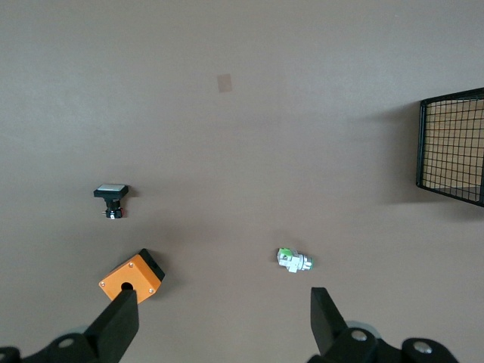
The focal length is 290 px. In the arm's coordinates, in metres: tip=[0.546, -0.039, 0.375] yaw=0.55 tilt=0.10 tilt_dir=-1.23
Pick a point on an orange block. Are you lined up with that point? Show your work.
Orange block: at (140, 274)
Going straight down, the gripper lands at: (243, 180)
Offset right in the image ≈ -0.179 m
Offset up in the image ≈ -0.151 m
Image right, in the arm's axes = (cos(yaw), sin(yaw)) = (cos(0.55), sin(0.55)) = (0.853, 0.523)
Image up, in the arm's axes = (-sin(yaw), cos(yaw)) = (-0.523, 0.853)
Move = offset right · image right + offset up · image up = -0.179 · (0.853, 0.523) + (-0.151) · (-0.523, 0.853) = (-0.074, -0.222) m
Target = tip + move = (0.546, -0.039) + (-0.074, -0.222) = (0.472, -0.261) m
Distance to move = √((-0.074)² + (-0.222)²) = 0.234 m
Lined up (within 0.02 m)? 0.234 ≥ 0.02, so no
